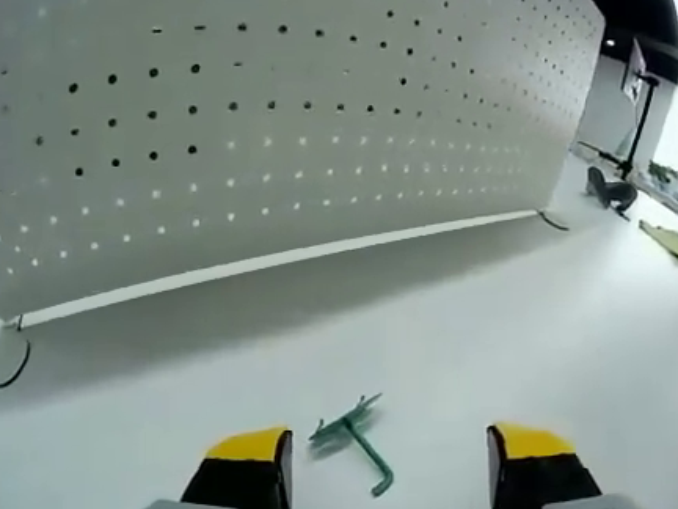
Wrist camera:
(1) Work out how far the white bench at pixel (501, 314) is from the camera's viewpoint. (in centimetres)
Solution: The white bench at pixel (501, 314) sits about 24.6 cm away.
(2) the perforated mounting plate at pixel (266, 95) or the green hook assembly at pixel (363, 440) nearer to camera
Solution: The green hook assembly is closer.
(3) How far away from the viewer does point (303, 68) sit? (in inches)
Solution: The camera is 7.6 in from point (303, 68).
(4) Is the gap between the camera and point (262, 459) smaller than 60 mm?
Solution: no
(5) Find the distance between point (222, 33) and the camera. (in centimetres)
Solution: 15.6 cm, roughly.
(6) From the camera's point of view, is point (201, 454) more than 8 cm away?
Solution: yes
